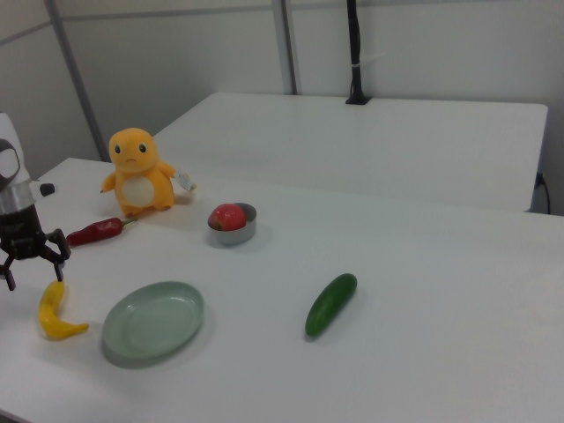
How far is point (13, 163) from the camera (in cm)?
92.7
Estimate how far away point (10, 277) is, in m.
1.059
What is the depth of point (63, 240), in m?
1.066
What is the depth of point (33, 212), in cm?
101.9
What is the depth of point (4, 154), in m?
0.903
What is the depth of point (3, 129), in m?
0.945
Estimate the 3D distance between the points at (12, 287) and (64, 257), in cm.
12.1
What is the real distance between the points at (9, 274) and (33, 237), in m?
0.096
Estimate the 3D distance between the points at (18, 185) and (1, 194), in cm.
3.3
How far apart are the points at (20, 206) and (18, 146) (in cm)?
11.0
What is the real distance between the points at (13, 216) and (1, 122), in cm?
17.3
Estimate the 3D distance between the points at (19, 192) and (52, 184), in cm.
7.6
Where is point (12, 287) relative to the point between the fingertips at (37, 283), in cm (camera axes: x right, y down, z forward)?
-4.1, 0.7, -1.7
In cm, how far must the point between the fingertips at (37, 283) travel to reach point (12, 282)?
4.5
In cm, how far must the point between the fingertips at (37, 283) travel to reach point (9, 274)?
5.5
